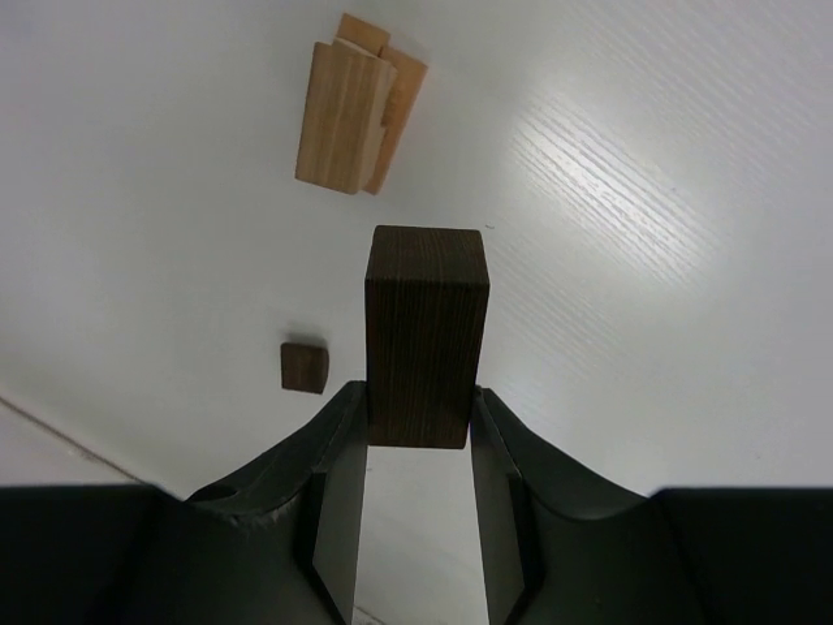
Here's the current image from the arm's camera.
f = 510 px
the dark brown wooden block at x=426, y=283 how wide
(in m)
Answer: 0.029 m
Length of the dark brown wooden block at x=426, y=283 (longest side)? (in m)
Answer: 0.063 m
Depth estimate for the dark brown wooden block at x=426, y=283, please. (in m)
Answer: 0.121 m
